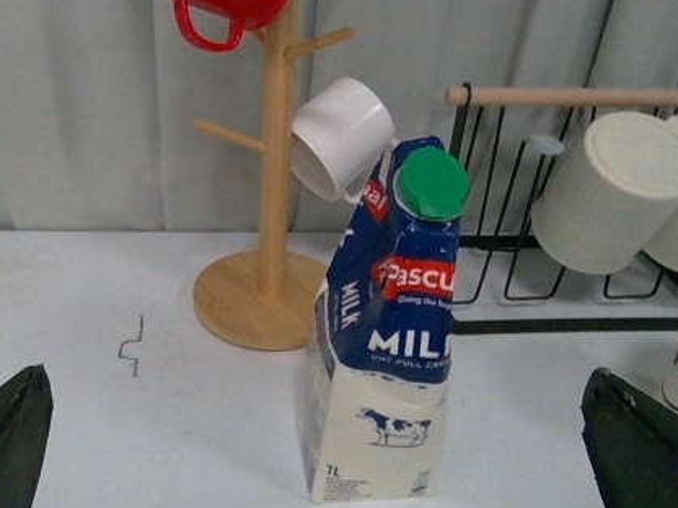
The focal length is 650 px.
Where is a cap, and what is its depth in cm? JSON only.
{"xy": [432, 178], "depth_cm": 28.3}
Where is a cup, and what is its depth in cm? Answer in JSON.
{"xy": [621, 181], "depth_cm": 41.2}
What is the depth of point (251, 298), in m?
0.524
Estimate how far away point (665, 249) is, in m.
0.477
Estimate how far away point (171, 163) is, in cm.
56.9
